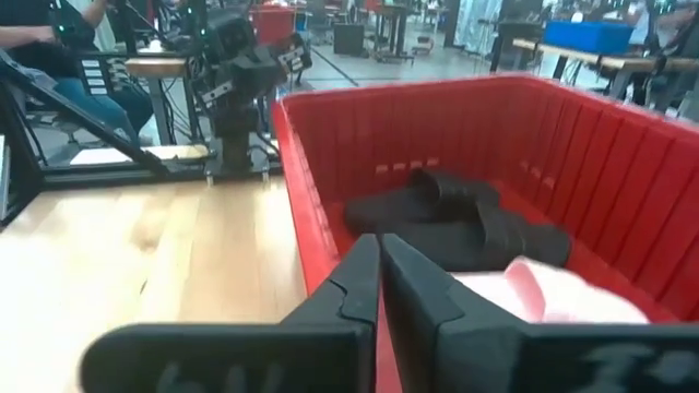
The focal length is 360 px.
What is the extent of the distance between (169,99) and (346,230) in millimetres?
1956

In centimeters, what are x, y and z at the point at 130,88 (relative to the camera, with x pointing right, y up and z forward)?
(-127.3, 62.0, 202.3)

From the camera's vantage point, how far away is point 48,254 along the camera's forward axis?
0.500 metres

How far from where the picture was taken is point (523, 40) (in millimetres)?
3267

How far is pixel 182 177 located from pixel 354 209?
0.377m

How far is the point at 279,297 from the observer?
0.450m

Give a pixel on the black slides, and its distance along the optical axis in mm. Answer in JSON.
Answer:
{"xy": [459, 213], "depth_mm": 554}

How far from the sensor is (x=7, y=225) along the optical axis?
0.555 meters

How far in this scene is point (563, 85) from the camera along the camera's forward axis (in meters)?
0.528

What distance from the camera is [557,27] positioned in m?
3.070

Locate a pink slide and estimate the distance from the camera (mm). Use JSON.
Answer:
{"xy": [547, 289], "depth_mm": 366}

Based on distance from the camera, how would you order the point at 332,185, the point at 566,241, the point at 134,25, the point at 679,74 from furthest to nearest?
1. the point at 679,74
2. the point at 134,25
3. the point at 332,185
4. the point at 566,241

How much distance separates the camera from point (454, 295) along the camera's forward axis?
69 mm

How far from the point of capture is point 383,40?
536.5cm

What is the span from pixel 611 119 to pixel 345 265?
1.674ft

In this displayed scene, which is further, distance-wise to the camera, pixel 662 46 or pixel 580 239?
pixel 662 46

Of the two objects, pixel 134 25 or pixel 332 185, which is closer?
pixel 332 185

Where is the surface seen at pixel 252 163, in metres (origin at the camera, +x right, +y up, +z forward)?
(-0.202, 0.068, 0.732)

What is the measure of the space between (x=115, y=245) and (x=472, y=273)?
0.515 metres
